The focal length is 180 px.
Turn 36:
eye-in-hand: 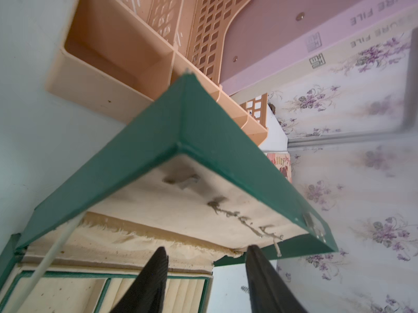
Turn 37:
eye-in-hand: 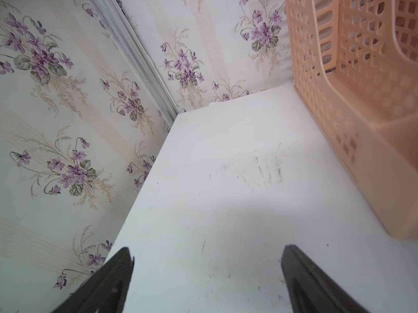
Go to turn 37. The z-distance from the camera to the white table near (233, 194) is 29 cm.
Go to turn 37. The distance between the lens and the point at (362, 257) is 18 cm.
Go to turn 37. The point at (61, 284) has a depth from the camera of 30 cm.
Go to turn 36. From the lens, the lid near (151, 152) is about 5 cm away.
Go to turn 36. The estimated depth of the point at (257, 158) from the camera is 8 cm.
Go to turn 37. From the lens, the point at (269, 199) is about 26 cm away.
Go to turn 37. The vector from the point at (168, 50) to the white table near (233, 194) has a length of 41 cm.
